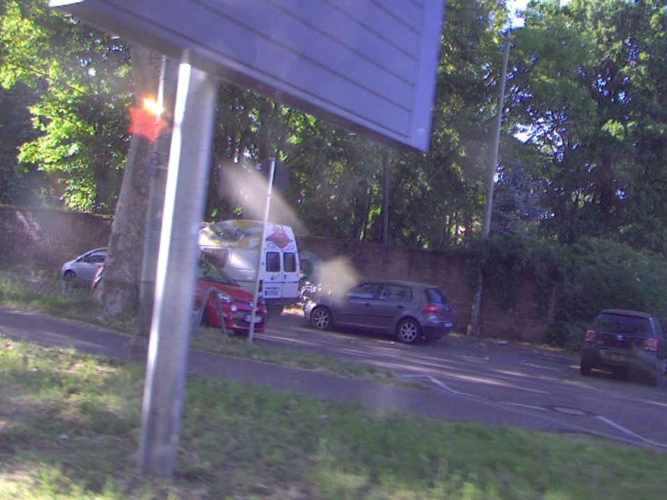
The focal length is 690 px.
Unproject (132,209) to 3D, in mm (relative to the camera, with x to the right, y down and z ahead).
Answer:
(-3171, -618, 11545)

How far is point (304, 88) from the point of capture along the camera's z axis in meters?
4.53

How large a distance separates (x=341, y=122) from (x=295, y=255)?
52.8 feet

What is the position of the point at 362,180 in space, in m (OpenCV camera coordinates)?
(1.27, -2.81, 29.21)

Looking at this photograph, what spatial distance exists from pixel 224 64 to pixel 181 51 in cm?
32

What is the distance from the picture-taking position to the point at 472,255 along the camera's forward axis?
2047 centimetres

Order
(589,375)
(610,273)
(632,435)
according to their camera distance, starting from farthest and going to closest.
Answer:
(610,273)
(589,375)
(632,435)

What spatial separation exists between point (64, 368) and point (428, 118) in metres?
4.51

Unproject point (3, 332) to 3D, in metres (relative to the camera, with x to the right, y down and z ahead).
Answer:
(-4.22, 1.04, 9.43)

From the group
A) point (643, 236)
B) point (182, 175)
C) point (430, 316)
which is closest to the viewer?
point (182, 175)

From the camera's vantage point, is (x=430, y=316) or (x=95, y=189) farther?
(x=95, y=189)

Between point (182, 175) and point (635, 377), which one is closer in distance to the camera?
point (182, 175)

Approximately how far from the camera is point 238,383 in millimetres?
7550

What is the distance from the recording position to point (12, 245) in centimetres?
3276

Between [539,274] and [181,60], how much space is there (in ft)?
55.1

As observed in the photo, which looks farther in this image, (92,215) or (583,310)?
(92,215)

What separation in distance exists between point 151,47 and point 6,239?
32432 millimetres

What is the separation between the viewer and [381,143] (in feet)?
18.0

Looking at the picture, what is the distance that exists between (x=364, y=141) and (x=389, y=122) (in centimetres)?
29

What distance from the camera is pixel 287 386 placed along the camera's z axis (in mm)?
7944

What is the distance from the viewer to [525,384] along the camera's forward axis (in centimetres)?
1211

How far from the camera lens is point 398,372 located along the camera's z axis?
1153 centimetres

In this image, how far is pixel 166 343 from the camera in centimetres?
430
